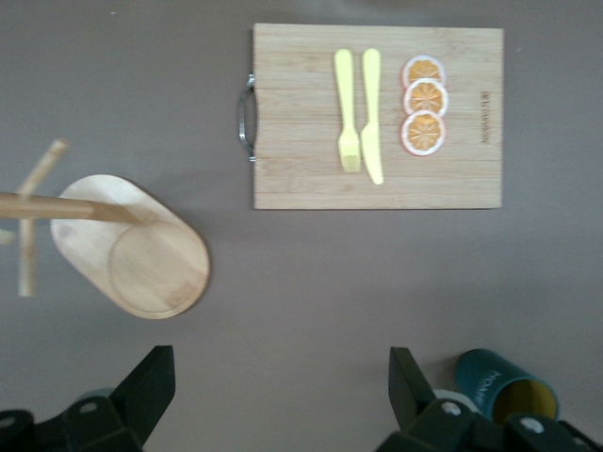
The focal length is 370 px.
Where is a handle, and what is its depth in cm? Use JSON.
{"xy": [344, 63], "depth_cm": 46.4}
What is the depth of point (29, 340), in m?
0.478
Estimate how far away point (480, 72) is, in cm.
47.9
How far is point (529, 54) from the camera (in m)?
0.496
